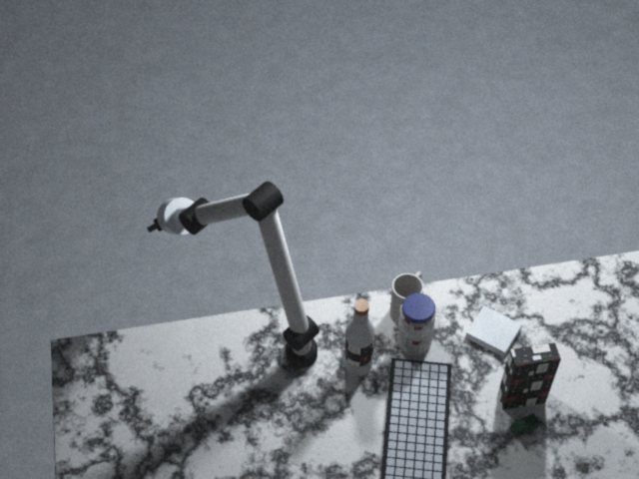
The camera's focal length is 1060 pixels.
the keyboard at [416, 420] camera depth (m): 2.2
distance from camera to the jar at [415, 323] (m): 2.2
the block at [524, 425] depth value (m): 2.2
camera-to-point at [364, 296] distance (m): 2.4
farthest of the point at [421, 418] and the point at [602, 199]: point at [602, 199]
